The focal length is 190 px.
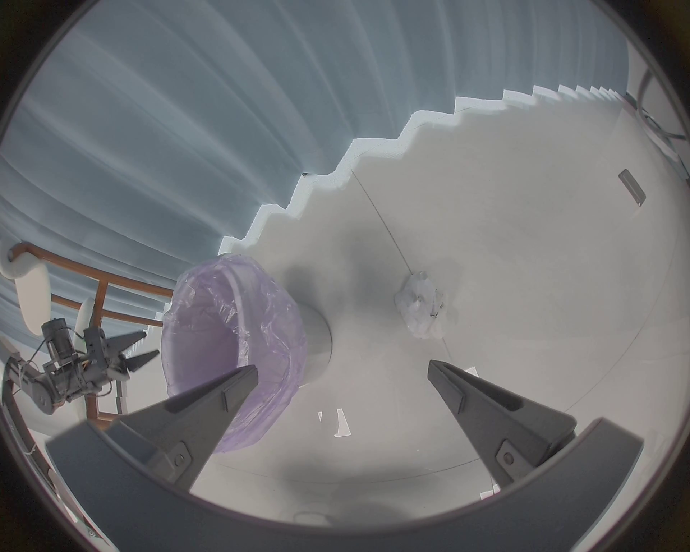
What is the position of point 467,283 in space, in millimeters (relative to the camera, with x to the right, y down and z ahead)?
(223, 12, 296)

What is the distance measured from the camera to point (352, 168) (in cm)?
47.6

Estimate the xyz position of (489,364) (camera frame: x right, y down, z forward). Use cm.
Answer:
(23.6, 14.3, 23.5)

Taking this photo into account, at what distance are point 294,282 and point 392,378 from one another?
1.016 feet

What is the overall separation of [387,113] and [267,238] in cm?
48.8

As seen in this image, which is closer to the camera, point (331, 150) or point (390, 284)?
point (390, 284)

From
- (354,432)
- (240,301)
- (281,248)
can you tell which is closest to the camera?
(240,301)

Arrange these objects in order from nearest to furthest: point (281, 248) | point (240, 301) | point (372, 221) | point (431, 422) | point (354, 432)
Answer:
1. point (240, 301)
2. point (431, 422)
3. point (354, 432)
4. point (372, 221)
5. point (281, 248)

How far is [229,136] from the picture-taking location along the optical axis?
0.306m

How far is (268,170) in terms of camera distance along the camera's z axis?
1.398ft

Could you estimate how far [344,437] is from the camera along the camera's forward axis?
0.960ft

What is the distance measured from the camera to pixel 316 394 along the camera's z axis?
0.347m

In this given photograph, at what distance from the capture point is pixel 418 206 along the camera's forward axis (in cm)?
37.2

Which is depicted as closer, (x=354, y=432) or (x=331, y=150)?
(x=354, y=432)

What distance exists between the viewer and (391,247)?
0.375m

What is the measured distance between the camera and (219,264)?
18.6 cm

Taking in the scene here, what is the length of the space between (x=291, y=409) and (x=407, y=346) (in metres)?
0.294

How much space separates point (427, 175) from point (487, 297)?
0.298 meters

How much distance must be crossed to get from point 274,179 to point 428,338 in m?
0.520

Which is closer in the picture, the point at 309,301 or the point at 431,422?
the point at 431,422

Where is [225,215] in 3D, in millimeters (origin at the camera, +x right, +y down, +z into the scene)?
(-367, -188, 501)

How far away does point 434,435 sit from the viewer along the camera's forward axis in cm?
23.4

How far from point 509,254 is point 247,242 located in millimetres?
718
